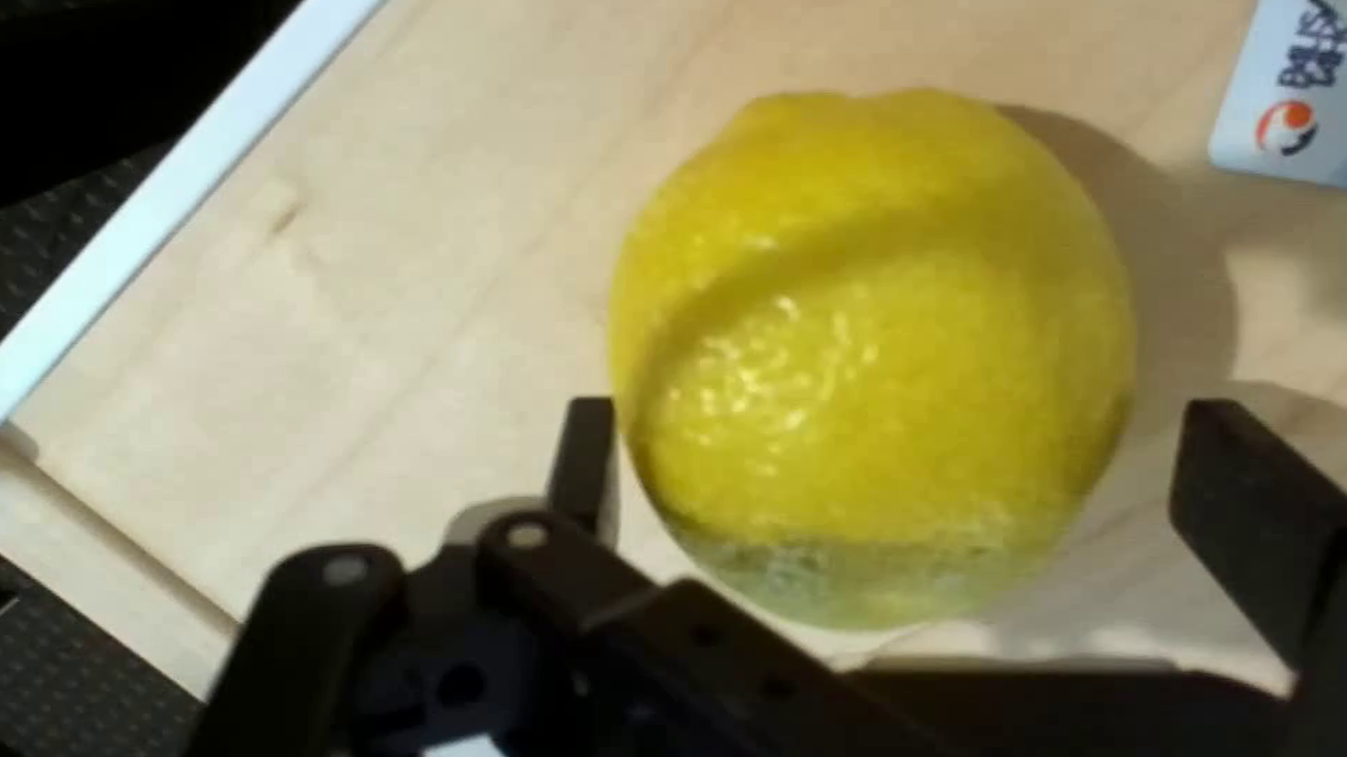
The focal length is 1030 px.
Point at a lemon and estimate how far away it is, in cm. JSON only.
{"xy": [870, 326], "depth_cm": 11.4}
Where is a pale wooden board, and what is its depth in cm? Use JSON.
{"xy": [315, 385], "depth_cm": 17.5}
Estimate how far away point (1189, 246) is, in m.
0.163
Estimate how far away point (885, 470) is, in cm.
11.6
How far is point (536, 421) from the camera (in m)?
0.177
